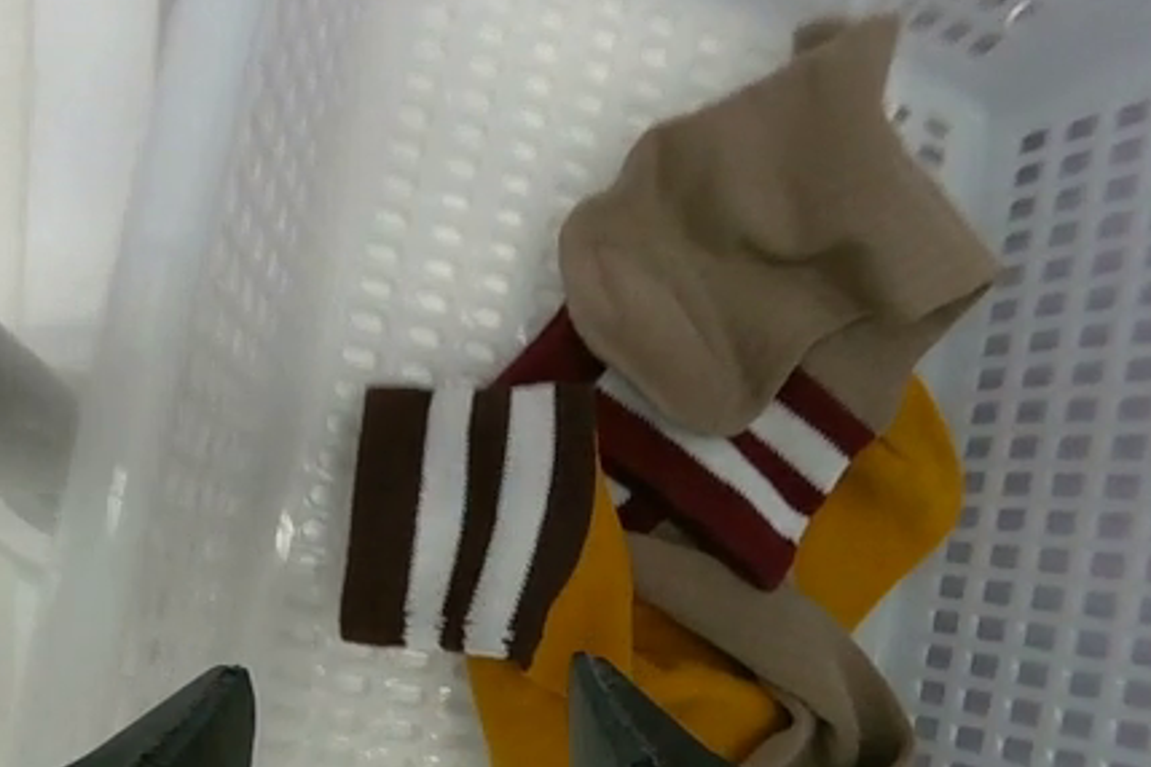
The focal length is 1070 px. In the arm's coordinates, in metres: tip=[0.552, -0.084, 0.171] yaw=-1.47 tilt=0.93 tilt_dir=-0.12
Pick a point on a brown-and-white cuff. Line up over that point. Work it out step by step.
Brown-and-white cuff: pixel (473, 502)
Spot straight below the gripper: (287, 632)
Offset right in the image ≈ 0.039 m
Offset up in the image ≈ 0.031 m
Image right, in the arm's axes = (cos(yaw), sin(yaw)) = (cos(-1.47), sin(-1.47)) = (0.101, -0.995)
Image up, in the arm's axes = (-sin(yaw), cos(yaw)) = (0.995, 0.101)
Move = offset right × image right + offset up × image up = 0.039 × (0.101, -0.995) + 0.031 × (0.995, 0.101) = (0.035, -0.036) m
New position = tip + move = (0.552, -0.084) + (0.035, -0.036) = (0.587, -0.120) m
Length of the move = √(0.035² + (-0.036)²) = 0.050 m
Already lined up (within 0.02 m)? 0.050 ≥ 0.02, so no
